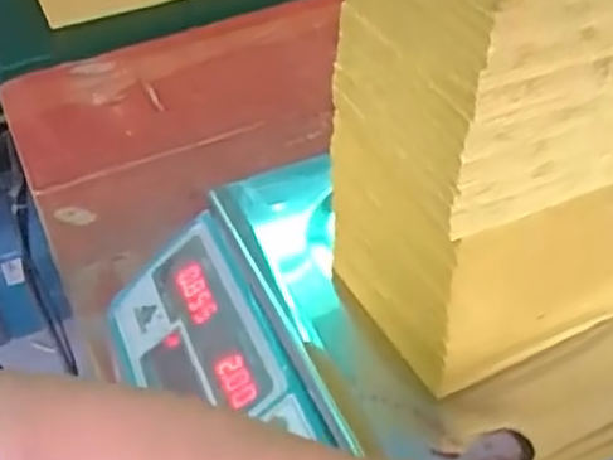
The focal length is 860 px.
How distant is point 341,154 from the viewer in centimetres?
45.4

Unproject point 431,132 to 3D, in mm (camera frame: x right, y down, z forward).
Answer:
(52, -41, 359)

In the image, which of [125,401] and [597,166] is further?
[597,166]

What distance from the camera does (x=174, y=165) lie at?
786 millimetres

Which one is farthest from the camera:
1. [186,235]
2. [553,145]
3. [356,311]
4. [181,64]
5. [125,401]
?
[181,64]

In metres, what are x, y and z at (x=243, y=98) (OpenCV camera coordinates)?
(-0.063, -0.131, 0.860)

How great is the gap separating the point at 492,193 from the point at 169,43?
2.009 feet

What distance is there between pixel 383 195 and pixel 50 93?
0.553 metres

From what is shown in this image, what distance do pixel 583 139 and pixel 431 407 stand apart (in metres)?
0.153

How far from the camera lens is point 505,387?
44.7 centimetres

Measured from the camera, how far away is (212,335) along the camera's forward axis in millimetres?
531

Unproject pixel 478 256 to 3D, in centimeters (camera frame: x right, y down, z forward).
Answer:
(7.7, 1.2, 38.4)

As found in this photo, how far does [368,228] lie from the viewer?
45.1 cm

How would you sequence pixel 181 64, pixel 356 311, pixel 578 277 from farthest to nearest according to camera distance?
1. pixel 181 64
2. pixel 356 311
3. pixel 578 277

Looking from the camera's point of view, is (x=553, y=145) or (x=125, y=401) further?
(x=553, y=145)

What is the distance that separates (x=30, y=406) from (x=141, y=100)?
1.906ft

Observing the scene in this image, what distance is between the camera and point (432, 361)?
0.417 meters

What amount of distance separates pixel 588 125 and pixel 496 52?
0.231 ft

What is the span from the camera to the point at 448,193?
354 millimetres

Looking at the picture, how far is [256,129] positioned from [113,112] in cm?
16.0

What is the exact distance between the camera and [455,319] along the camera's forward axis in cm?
39.5

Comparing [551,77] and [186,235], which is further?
[186,235]

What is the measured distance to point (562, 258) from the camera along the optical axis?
40.9cm
